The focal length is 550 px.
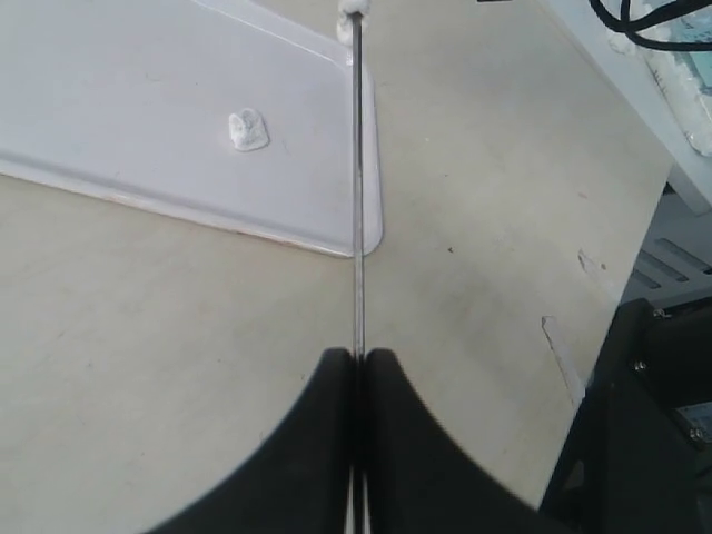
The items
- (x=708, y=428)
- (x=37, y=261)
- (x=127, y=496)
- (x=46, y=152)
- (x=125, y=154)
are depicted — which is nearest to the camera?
(x=127, y=496)

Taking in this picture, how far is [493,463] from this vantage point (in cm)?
34.7

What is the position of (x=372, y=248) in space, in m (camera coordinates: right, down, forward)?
(0.012, 0.004, 0.364)

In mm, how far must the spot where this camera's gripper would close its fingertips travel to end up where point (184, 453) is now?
168

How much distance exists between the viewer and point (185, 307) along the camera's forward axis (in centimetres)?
28.3

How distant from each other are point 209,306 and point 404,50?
0.322 m

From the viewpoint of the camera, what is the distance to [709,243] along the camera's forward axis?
1457mm

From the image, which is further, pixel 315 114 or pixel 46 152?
pixel 315 114

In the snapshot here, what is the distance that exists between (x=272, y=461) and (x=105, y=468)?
19.6cm

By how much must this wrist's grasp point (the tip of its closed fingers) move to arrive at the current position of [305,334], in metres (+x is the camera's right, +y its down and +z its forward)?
(-0.030, 0.021, 0.194)

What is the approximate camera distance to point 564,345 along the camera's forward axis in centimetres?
43.9

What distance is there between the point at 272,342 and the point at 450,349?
13.1 centimetres

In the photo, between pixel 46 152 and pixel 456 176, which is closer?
pixel 46 152

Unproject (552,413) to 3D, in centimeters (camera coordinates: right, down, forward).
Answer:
(14.2, 12.2, 39.6)

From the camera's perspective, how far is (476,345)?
0.385 meters

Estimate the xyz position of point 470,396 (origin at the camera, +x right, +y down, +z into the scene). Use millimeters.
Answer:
(76, 101, 361)

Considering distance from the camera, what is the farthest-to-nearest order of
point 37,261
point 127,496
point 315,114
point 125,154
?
point 315,114 > point 125,154 > point 37,261 > point 127,496

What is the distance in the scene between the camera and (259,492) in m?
0.066

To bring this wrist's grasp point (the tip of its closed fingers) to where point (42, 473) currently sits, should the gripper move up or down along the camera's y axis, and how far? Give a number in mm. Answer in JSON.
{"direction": "down", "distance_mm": 60}

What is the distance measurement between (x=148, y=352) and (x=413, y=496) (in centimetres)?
22.5

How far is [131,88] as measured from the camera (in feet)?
1.055

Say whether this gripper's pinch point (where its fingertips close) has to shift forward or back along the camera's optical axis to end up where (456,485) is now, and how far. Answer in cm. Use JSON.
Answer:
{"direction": "back", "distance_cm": 5.0}

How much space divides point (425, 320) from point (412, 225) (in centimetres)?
7.4

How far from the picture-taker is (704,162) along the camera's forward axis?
794 millimetres

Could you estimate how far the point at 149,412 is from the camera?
9.93 inches

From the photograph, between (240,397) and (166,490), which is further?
(240,397)

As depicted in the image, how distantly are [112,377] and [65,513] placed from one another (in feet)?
0.184
